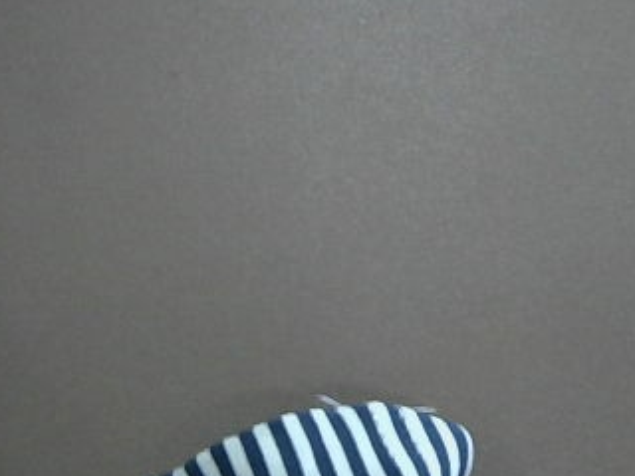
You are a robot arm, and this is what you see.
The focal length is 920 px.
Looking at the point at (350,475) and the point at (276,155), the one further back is the point at (276,155).
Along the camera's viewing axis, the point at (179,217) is 21.9 cm out.
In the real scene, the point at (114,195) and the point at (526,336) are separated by 10.4 cm, point to point.
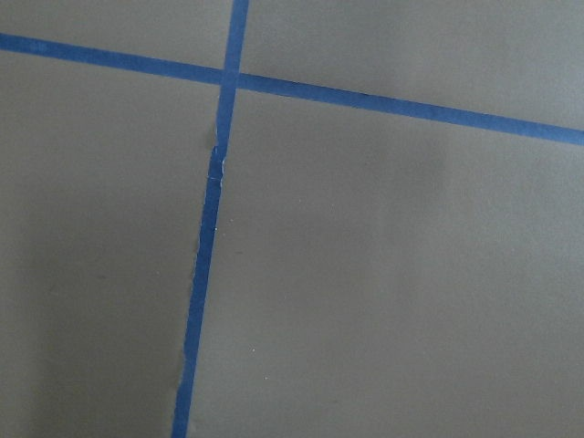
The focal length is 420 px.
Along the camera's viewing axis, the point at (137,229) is 27.6 cm out.
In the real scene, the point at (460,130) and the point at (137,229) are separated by 22.7 cm, point to point.
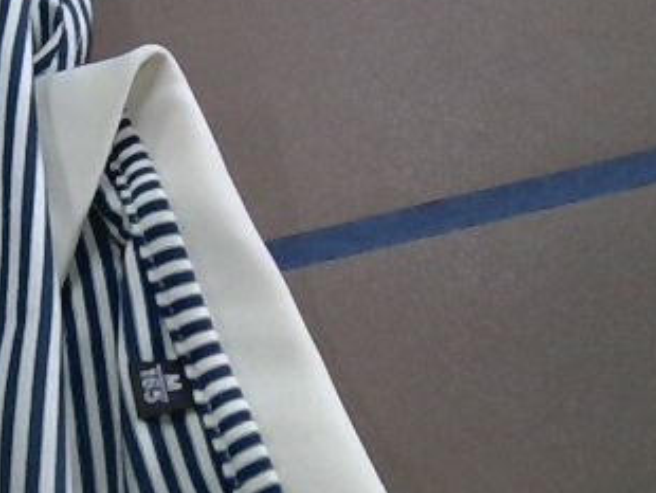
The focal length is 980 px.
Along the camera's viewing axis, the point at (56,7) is 28.1 cm out.
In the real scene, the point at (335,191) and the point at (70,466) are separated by 10.1 cm, point to point.
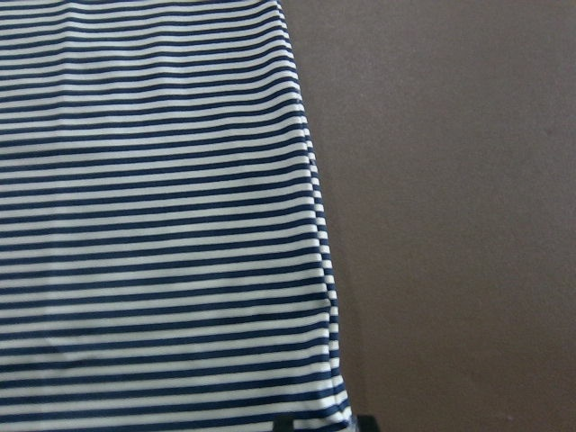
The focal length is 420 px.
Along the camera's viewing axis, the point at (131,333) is 17.1 cm out.
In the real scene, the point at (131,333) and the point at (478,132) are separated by 18.2 cm, point to point.
